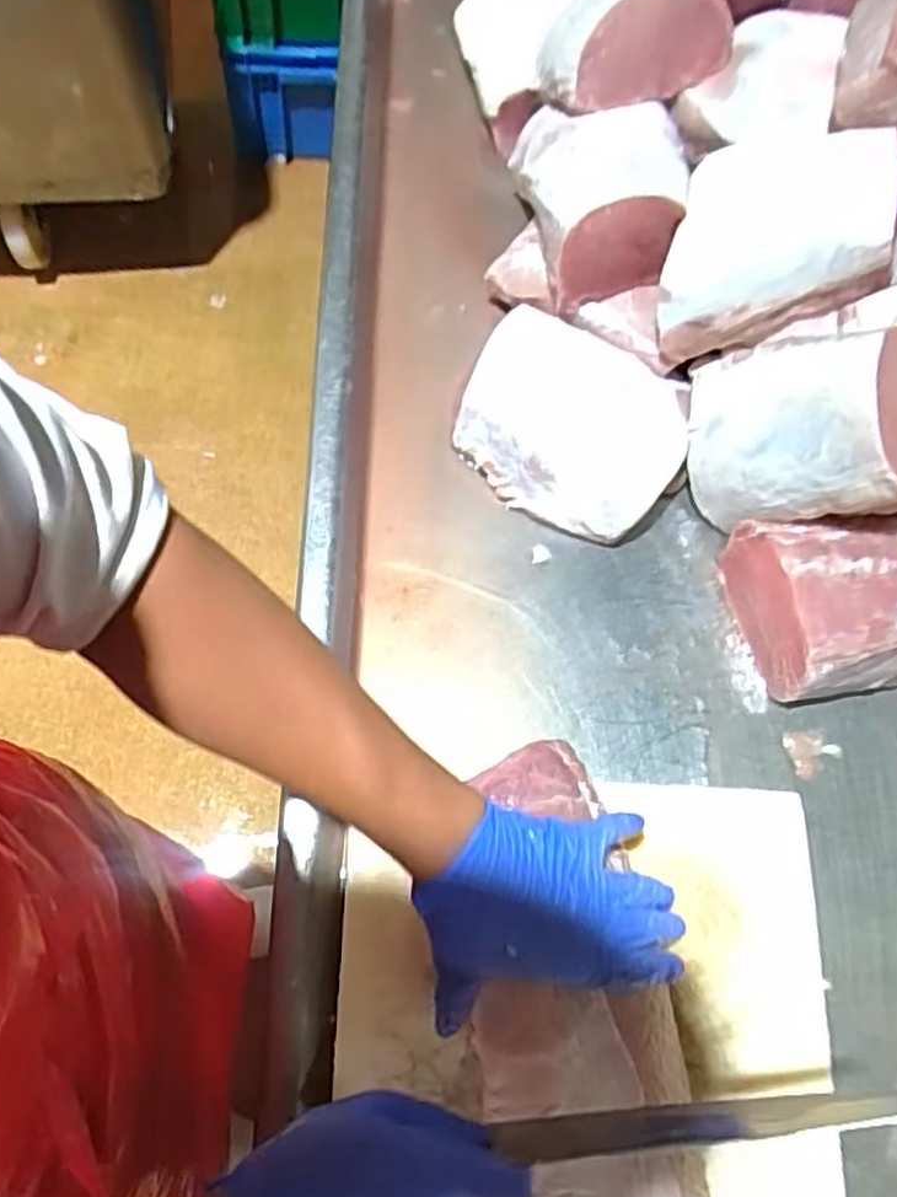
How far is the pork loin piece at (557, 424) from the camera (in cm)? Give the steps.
Edges: (469, 375), (676, 480)
True size ≈ 18.0 cm
Size in the image = sqrt((676 - 469)^2 + (480 - 375)^2) = 232 px
Focal length ≈ 810 px
Depth = focal length * true size / size in the image = 810 * 18.0 / 232 = 62.8 cm
